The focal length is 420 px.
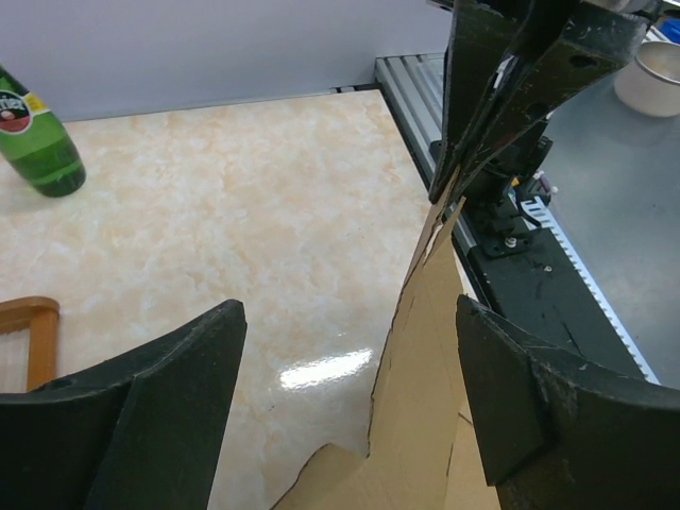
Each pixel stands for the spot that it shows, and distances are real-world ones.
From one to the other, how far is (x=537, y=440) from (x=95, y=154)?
616mm

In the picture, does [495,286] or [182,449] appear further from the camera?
[495,286]

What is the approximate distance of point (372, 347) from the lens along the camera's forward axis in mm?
430

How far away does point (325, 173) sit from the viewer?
556 mm

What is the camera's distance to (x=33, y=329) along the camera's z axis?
1.272ft

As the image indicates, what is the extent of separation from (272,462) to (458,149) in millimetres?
314

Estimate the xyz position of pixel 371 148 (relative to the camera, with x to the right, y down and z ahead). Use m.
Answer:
(0.037, -0.153, 0.590)

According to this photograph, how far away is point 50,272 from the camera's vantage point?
448mm

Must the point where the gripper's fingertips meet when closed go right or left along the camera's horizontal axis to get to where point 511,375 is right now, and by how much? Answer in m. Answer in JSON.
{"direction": "right", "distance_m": 0.038}

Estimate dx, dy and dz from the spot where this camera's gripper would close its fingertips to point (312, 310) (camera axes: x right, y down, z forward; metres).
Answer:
(-0.036, 0.040, 0.298)

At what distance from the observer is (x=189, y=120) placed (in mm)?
592

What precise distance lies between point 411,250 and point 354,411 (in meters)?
0.201

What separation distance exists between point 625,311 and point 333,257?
13.41 inches

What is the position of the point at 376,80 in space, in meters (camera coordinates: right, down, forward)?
(0.055, -0.308, 0.727)

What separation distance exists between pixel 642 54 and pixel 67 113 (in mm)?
898

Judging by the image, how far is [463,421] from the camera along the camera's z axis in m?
0.391

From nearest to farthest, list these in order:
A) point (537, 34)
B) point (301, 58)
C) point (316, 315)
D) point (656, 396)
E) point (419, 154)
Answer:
point (656, 396) → point (537, 34) → point (316, 315) → point (419, 154) → point (301, 58)

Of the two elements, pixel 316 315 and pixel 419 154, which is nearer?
pixel 316 315

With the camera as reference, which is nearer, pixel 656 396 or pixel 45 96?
pixel 656 396

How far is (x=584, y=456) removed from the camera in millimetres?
66

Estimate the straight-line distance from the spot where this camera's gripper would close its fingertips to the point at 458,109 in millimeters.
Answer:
92

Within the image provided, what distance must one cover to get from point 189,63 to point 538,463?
68.5cm

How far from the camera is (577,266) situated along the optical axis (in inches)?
19.62

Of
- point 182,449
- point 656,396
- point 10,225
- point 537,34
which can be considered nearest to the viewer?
point 656,396

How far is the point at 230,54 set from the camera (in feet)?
2.045

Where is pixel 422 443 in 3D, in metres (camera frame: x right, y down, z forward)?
(0.070, 0.171, 0.377)

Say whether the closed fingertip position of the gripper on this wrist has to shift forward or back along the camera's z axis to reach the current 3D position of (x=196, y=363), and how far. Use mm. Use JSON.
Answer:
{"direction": "back", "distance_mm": 47}
